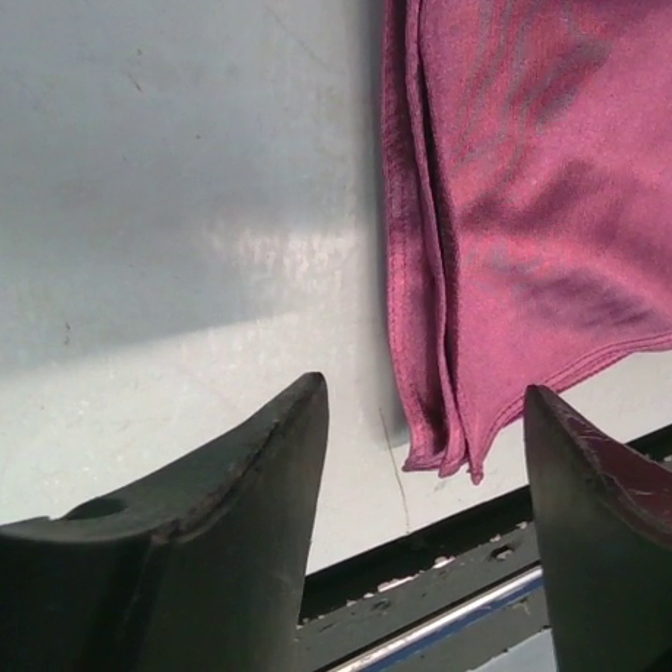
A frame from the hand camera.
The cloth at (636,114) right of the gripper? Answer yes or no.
yes

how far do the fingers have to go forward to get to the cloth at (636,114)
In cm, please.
Looks like 9.4 cm.

